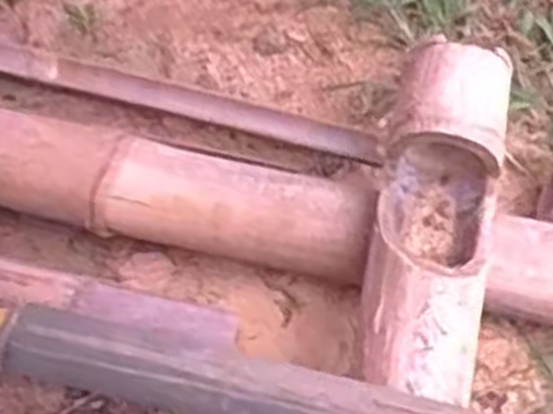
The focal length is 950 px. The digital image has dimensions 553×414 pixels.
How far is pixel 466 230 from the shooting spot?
77.0cm

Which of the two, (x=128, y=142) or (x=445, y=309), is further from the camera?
(x=128, y=142)

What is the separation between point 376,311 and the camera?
0.70 meters

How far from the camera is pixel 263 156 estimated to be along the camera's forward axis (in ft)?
3.00

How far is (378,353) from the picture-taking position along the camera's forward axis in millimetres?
689

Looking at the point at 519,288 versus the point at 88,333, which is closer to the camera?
the point at 88,333

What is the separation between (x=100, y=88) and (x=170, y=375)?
0.40 m

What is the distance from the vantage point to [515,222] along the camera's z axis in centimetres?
82.9

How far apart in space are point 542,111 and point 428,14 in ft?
0.50

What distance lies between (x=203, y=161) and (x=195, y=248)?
0.08 meters

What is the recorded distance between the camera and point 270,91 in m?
0.96

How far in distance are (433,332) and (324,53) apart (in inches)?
15.62

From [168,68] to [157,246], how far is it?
240 millimetres

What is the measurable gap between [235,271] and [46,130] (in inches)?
8.12

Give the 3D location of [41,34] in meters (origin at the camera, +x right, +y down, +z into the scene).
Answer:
(-0.242, -0.178, 0.975)

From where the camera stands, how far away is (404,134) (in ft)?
2.51

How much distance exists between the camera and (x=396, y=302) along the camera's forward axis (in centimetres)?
69.8

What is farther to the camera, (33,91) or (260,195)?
(33,91)

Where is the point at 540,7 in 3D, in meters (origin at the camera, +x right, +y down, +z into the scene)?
(0.276, -0.210, 1.031)

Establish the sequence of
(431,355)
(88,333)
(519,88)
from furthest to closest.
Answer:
(519,88) > (431,355) > (88,333)

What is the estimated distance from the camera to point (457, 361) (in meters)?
0.68

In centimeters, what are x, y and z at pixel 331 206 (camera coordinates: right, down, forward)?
(4.6, 0.0, 80.7)

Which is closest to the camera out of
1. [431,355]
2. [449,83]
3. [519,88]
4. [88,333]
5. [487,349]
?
[88,333]
